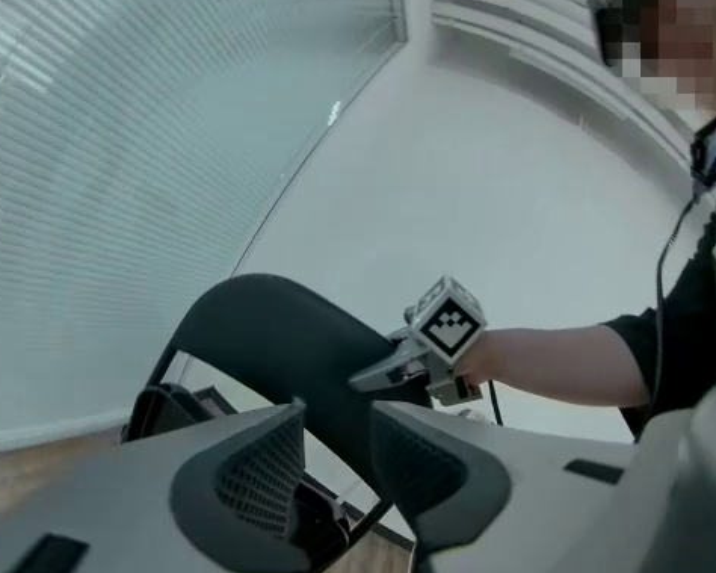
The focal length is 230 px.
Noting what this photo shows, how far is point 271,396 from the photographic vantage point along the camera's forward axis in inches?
11.72

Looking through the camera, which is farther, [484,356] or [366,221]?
[366,221]

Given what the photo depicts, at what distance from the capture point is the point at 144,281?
21.55 inches

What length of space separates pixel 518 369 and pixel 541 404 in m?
0.955

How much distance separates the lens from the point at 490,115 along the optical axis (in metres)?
0.996

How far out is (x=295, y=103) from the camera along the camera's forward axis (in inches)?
28.07

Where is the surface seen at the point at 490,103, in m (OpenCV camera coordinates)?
(0.763, -1.034, 1.007)

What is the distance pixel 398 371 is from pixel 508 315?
839 mm

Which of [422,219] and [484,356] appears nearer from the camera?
[484,356]

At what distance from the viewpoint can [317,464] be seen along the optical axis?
0.967 metres

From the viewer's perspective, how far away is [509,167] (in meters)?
0.950

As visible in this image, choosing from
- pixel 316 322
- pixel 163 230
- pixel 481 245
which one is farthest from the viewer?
pixel 481 245

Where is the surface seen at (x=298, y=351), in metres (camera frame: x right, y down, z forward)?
(-0.085, 0.093, 0.311)

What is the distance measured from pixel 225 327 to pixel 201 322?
4.8 centimetres

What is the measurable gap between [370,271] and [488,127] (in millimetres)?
1005

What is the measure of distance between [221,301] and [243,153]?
609mm

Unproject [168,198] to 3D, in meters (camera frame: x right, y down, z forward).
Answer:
(-0.541, -0.260, 0.512)

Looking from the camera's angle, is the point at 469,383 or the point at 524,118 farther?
the point at 524,118

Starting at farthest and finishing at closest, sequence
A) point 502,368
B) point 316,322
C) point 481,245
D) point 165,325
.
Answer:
point 481,245 → point 165,325 → point 316,322 → point 502,368

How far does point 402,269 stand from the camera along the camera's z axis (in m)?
0.932

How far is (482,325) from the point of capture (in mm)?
237

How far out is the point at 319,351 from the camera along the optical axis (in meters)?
0.312

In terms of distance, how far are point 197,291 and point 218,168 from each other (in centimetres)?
46.2
